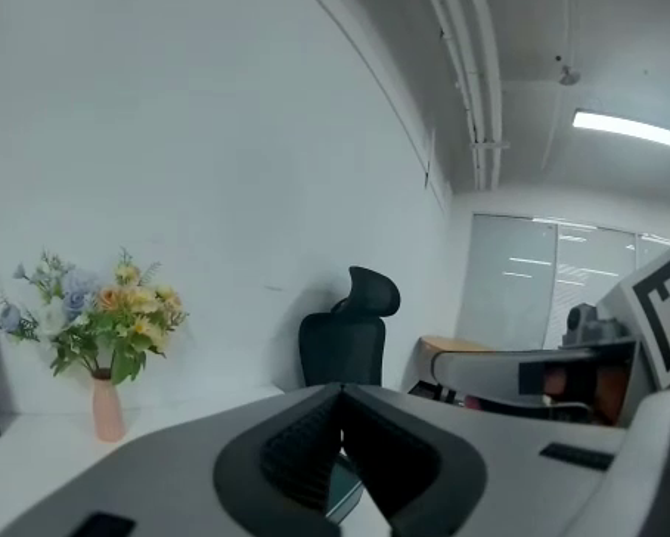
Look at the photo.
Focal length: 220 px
Report the depth value at the spot at column 436, row 416. No need to be exact. Spell it out.
sixty-six millimetres
Under 2000 millimetres from the camera, the spot at column 393, row 124? (Y/N)
Y
For my depth test, please say which of the spot at column 409, row 217 and the spot at column 537, row 317 is the farther object.
the spot at column 537, row 317
Tell me: the spot at column 341, row 301 or the spot at column 301, row 232, which is nearer the camera?
the spot at column 301, row 232
How distant is the spot at column 295, row 198 from the spot at column 537, row 317? No need to be exact. Spell it out.
two thousand eight hundred fifty-five millimetres
I'd like to know the distance between the spot at column 436, row 416 and the spot at column 393, row 124. No need to be exact. Spell it out.
one thousand four hundred five millimetres
From the viewpoint of this shot, is the spot at column 295, row 198 under 470 millimetres away? (Y/N)
N
Could you work out the distance between the spot at column 301, row 232 and the spot at column 409, row 217? No need to be exact. Spell it out.
nine hundred ninety-one millimetres
